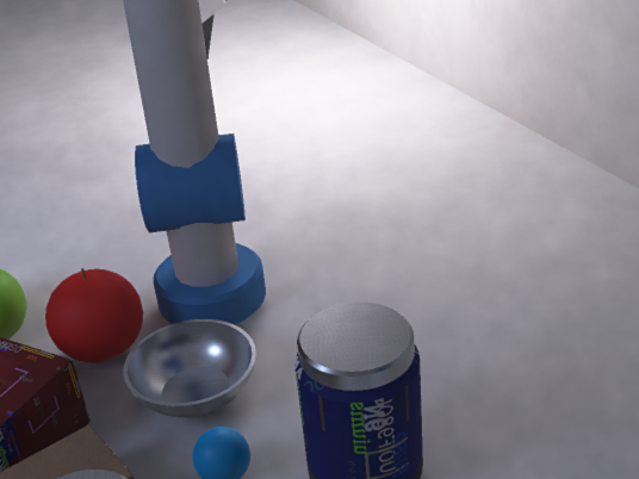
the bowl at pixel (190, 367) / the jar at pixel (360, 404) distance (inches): 8.9
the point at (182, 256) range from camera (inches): 29.6
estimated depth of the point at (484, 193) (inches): 36.4
